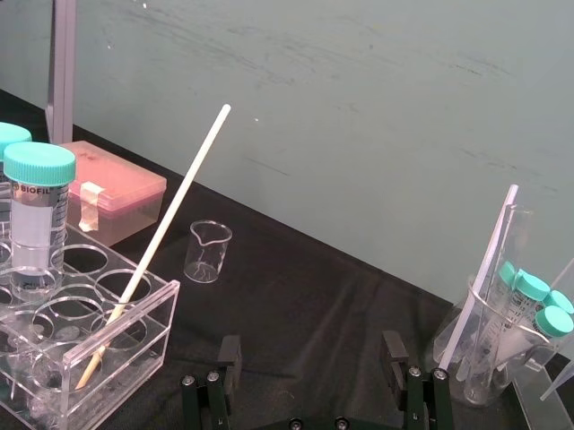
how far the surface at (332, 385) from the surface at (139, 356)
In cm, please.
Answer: 15.3 centimeters
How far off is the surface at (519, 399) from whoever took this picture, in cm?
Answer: 34.0 centimeters
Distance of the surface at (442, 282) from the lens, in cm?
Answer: 73.8 centimeters
